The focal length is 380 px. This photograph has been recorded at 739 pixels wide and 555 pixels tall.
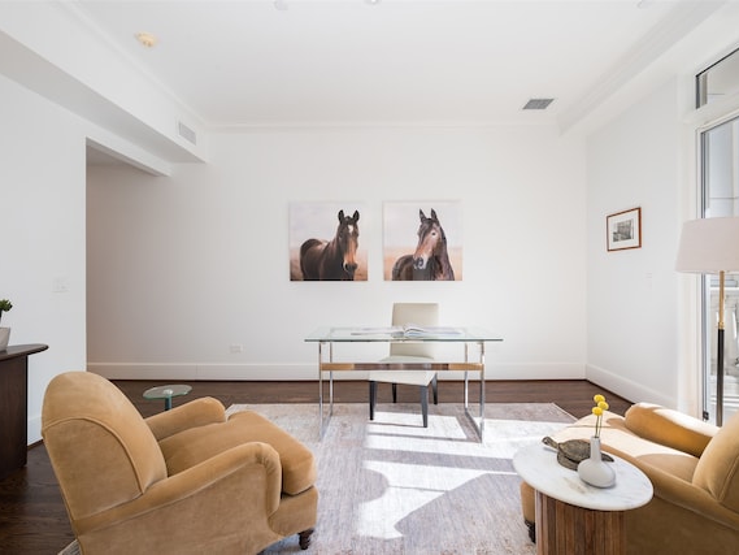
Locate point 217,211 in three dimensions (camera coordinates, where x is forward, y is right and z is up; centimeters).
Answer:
(473, -187, 82)

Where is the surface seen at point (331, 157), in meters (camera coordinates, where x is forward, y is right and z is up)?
(4.64, -0.45, 1.47)

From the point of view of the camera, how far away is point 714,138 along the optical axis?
2960mm

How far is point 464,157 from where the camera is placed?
458cm

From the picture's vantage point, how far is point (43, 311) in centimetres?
309

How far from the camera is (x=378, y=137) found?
4607 mm

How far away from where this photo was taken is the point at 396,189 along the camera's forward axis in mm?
4619

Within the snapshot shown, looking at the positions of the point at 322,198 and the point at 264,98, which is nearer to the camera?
the point at 264,98

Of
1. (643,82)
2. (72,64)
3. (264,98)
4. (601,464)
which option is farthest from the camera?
(264,98)

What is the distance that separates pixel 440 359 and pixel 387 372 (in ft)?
4.85

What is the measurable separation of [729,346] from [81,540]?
13.7ft

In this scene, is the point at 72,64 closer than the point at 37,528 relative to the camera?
No

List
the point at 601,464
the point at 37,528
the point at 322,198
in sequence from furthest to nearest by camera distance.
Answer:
the point at 322,198
the point at 37,528
the point at 601,464

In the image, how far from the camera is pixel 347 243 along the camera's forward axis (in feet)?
15.2

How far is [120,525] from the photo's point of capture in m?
1.37

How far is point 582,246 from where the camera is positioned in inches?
178

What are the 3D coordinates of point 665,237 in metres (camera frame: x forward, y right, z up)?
(3.25, 2.64, 0.36)

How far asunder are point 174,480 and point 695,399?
150 inches

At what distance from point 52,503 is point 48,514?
0.11 metres

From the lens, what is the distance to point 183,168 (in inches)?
186

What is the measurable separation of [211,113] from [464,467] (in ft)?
14.3

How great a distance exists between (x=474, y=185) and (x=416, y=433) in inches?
118
